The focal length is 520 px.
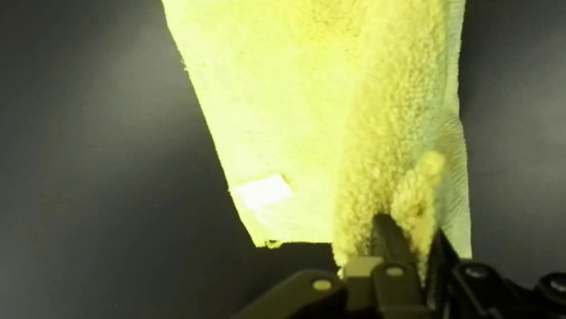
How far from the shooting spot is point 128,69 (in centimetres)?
31.8

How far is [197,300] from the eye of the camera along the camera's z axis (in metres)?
0.447

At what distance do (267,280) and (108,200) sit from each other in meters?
0.136

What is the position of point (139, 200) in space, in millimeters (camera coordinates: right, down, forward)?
(-106, 31, 391)

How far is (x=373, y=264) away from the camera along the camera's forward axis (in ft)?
0.434

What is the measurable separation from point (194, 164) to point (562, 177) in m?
0.222

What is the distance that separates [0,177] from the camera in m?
0.433

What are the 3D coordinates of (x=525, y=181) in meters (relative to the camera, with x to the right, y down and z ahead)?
(0.130, 0.012, 0.271)

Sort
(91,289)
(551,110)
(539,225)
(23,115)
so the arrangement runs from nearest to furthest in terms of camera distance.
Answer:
(551,110), (539,225), (23,115), (91,289)

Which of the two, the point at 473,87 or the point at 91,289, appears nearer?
the point at 473,87

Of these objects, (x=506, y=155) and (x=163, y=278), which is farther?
(x=163, y=278)

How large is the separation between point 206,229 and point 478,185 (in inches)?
7.76

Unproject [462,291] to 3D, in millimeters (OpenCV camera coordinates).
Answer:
(43, 31, 120)

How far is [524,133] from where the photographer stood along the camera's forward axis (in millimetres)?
256

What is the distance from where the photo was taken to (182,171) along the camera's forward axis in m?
0.356

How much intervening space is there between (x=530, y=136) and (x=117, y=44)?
23.5 centimetres

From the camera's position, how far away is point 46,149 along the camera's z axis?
1.284ft

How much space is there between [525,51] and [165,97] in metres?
0.204

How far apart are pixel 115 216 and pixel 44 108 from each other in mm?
98

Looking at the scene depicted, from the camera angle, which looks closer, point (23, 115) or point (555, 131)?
point (555, 131)

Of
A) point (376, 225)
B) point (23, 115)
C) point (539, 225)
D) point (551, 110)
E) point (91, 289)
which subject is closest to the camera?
point (376, 225)

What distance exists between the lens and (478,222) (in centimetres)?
29.6

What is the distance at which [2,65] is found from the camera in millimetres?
353
